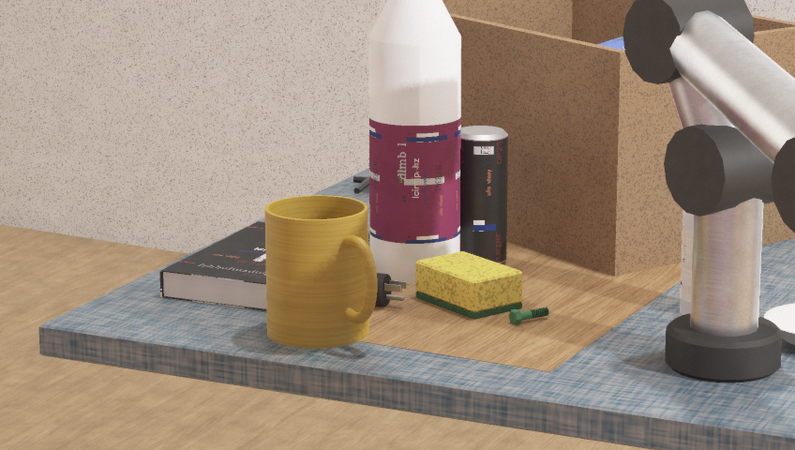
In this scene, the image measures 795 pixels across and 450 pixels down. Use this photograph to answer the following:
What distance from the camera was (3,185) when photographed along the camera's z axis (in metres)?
5.497

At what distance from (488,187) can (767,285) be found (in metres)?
0.283

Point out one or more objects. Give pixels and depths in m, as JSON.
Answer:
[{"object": "sponge", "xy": [469, 284], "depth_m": 1.938}, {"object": "bolt", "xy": [527, 315], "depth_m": 1.928}]

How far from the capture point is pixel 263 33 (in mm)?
5003

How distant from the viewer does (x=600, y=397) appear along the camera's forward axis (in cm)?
173.6

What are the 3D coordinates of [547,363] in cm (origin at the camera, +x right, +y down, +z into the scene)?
(12.7, 11.8, 181.9)

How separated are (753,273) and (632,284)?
28.8cm

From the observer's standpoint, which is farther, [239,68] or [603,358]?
[239,68]

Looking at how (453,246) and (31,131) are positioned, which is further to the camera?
(31,131)

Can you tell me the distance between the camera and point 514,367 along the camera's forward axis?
1.811 meters

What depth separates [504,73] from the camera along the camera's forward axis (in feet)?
7.126

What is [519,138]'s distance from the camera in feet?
7.111

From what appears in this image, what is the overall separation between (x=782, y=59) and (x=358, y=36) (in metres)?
2.783

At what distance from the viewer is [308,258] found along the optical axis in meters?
1.840

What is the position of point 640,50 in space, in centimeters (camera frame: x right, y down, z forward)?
(20.2, -14.5, 178.0)

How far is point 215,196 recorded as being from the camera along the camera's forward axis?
5.177 meters

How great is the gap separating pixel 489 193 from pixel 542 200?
89mm
